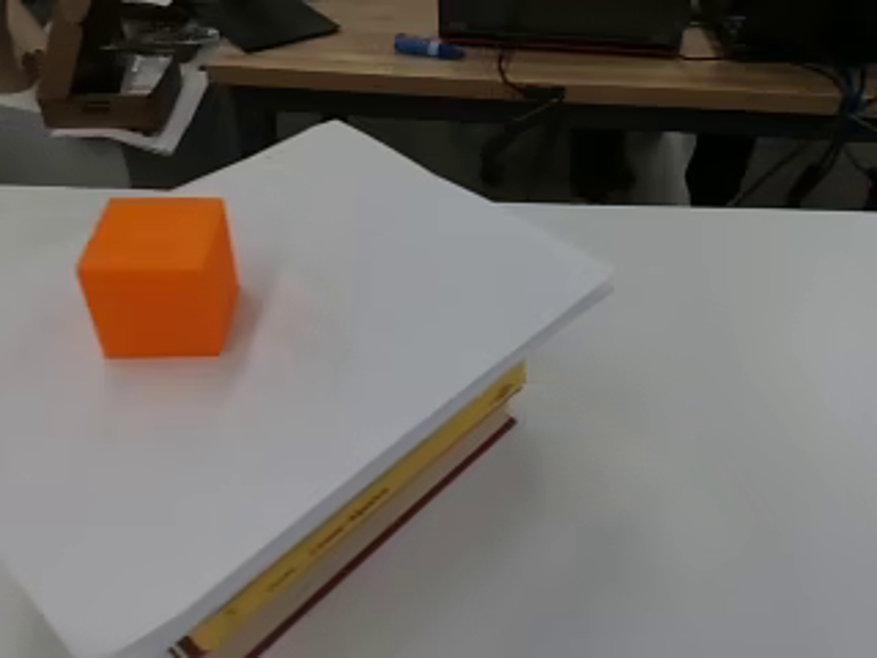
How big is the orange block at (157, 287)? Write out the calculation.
Actual span ≈ 6.5 cm
Endpoints: (157, 198), (157, 355)
Apparent span = 355 - 198 = 157 px
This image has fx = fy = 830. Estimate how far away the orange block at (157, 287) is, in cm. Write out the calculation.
Depth = focal length * actual span / apparent span = 830 * 6.5 / 157 = 34.4 cm
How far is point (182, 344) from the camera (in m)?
0.344
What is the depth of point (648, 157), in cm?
246.4
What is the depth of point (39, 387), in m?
0.337
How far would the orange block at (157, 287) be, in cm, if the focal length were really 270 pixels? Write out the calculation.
Depth = focal length * actual span / apparent span = 270 * 6.5 / 157 = 11.2 cm
